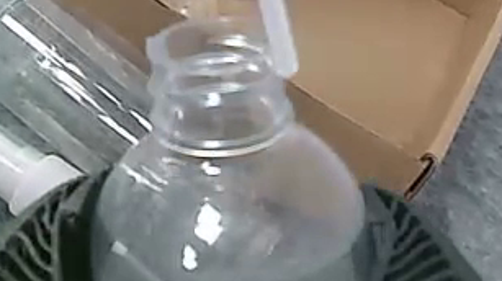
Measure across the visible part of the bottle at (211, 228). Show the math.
Physical size ≈ 4.2 cm
Edges: (94, 228), (362, 228)
Apparent size = 362 - 94 = 268 px
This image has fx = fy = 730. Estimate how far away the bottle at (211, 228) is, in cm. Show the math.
Distance = focal length * physical size / apparent size = 730 * 4.2 / 268 = 11.4 cm
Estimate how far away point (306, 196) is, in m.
0.113
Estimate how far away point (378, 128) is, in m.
0.290
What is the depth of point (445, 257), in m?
0.103
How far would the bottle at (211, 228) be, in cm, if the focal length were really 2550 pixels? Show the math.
Distance = focal length * physical size / apparent size = 2550 * 4.2 / 268 = 40.0 cm
